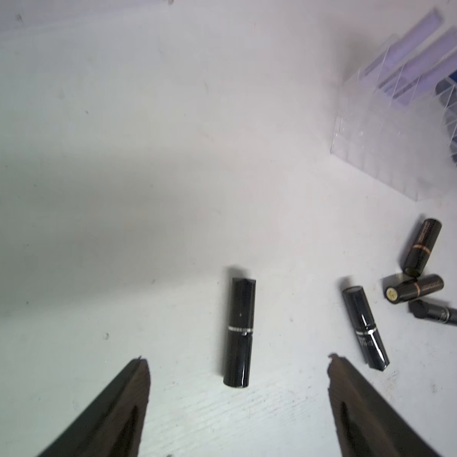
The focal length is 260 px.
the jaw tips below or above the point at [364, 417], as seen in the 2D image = Above.
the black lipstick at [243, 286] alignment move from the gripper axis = Right by 0.3 cm, down by 4.8 cm.
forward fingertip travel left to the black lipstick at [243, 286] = 10.3 cm.
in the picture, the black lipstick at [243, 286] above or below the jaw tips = Above.
